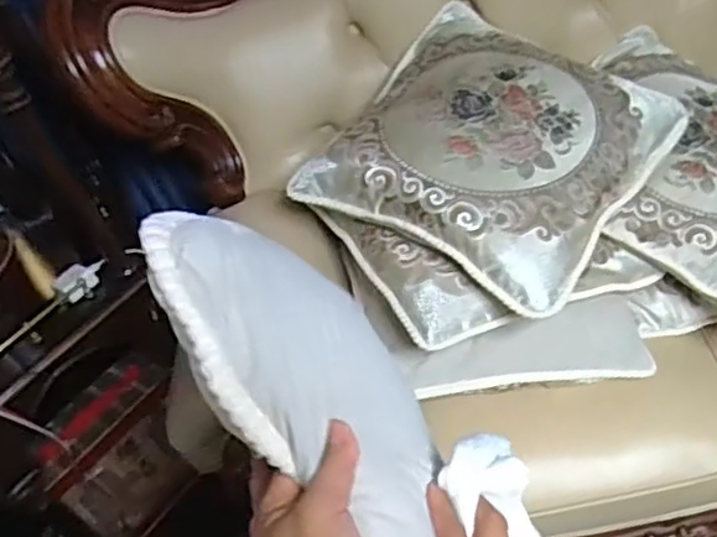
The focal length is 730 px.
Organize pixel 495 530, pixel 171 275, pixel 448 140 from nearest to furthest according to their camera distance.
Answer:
pixel 171 275 → pixel 495 530 → pixel 448 140

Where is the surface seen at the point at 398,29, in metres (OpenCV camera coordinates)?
(0.072, -0.400, 1.259)

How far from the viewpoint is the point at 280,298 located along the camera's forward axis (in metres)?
0.420

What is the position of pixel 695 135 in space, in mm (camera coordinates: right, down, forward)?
(519, -206, 1083)

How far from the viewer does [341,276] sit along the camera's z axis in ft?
3.958

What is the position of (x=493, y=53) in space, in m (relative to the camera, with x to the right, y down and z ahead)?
(0.210, -0.329, 1.129)

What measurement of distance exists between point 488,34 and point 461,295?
1.421ft

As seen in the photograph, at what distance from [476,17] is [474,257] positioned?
0.481 m

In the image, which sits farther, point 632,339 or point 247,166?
point 247,166

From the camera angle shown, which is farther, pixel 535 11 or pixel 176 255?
pixel 535 11

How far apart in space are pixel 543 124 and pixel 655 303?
36.3 cm

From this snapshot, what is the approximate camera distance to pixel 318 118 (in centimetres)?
129.4

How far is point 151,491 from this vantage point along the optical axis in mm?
1462

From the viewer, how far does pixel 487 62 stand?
43.93 inches

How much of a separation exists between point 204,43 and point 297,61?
0.147 m

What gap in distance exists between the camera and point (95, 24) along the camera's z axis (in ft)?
3.640

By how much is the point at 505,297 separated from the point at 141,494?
0.879 metres

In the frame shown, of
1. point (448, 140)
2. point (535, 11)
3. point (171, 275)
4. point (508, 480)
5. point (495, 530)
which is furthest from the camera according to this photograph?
point (535, 11)

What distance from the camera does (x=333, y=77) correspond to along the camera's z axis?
50.49 inches

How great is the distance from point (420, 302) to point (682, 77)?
60.7 centimetres

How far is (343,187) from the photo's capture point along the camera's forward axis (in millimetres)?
1067

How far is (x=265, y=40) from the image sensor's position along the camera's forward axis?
4.095 ft
